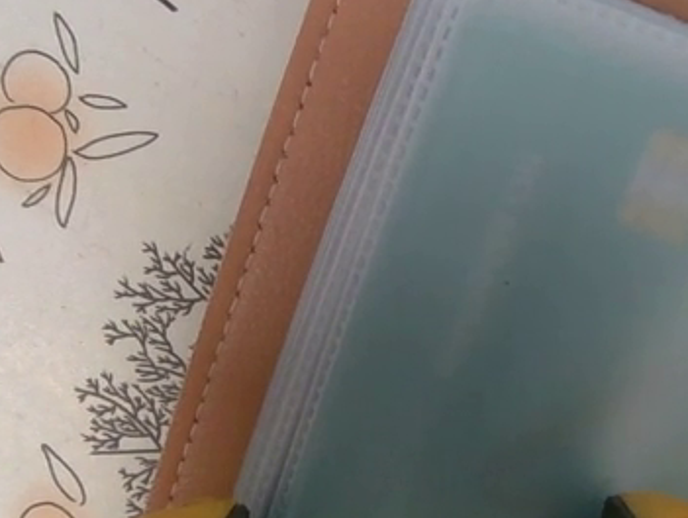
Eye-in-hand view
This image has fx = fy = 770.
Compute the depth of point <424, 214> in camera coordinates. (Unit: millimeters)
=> 88 millimeters or so.
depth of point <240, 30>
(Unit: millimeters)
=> Maybe 96 millimeters.
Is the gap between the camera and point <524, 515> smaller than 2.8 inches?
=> no
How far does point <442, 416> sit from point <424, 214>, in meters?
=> Just about 0.024 meters.
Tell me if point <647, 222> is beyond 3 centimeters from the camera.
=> yes
